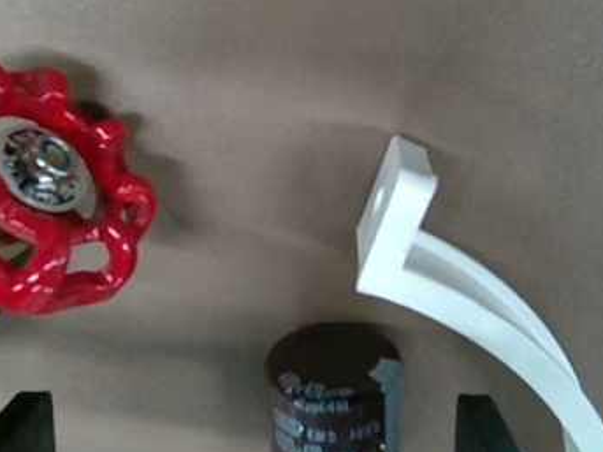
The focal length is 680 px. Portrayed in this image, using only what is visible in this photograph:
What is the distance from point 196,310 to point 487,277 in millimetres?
68

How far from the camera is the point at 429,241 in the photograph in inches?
5.94

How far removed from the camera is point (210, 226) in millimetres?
155

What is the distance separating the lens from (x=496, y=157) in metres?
0.147

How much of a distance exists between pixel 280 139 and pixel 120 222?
40mm

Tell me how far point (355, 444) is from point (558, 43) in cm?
9.2

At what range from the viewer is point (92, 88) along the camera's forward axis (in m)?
0.144

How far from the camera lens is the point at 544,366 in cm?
13.7

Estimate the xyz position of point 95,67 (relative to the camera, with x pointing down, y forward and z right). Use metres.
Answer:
(-0.034, 0.142, -0.044)

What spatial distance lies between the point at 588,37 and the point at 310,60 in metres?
0.057

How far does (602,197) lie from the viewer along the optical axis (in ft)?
0.491

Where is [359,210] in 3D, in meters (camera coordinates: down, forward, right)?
(-0.004, 0.153, 0.013)

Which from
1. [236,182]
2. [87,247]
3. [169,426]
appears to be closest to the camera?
[87,247]

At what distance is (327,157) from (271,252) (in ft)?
0.086

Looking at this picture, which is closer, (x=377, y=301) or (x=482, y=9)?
(x=482, y=9)

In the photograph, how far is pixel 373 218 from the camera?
0.445 feet

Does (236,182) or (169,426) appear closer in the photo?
(236,182)

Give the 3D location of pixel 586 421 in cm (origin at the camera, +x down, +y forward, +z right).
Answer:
(4.0, 14.2, 5.8)

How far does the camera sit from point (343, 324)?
163 mm

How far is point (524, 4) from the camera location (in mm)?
135

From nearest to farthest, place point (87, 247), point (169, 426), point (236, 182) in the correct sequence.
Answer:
1. point (87, 247)
2. point (236, 182)
3. point (169, 426)

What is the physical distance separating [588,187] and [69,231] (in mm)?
108

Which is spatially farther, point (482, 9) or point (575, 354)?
point (575, 354)
